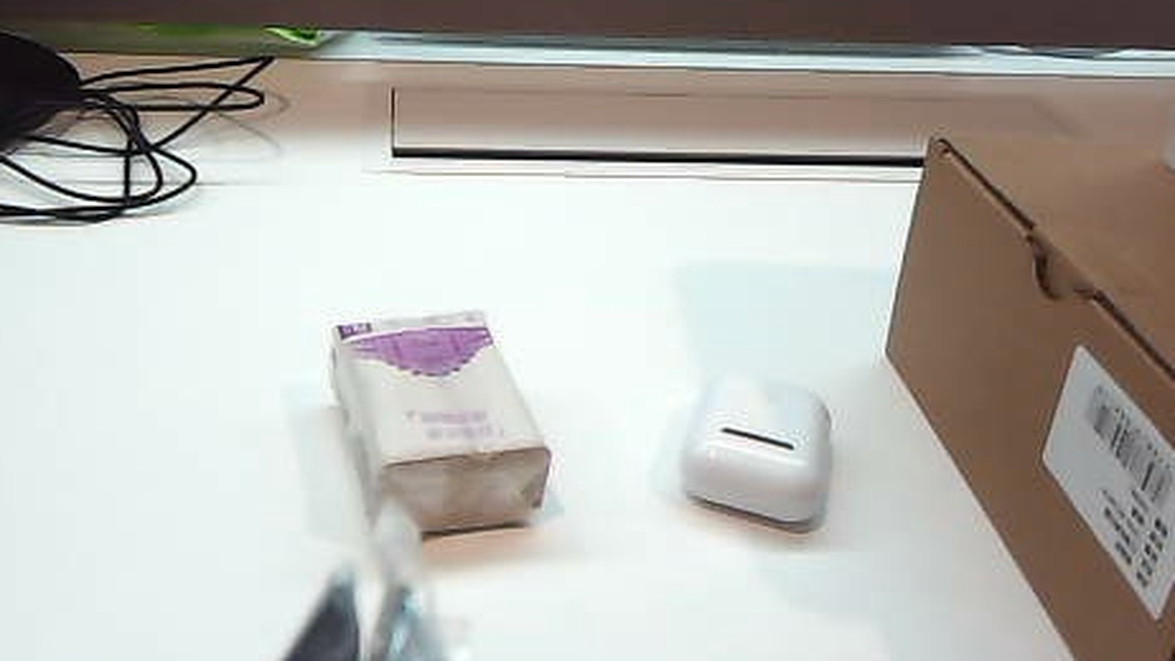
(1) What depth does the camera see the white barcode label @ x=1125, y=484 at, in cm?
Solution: Approx. 29.7 centimeters
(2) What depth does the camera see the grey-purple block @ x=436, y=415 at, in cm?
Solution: Approx. 35.0 centimeters
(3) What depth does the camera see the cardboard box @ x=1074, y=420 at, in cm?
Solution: Approx. 31.9 centimeters
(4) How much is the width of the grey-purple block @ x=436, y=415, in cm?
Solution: Approx. 5.3 centimeters
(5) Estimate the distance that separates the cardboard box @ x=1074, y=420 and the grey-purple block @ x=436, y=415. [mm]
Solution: Approx. 179 millimeters
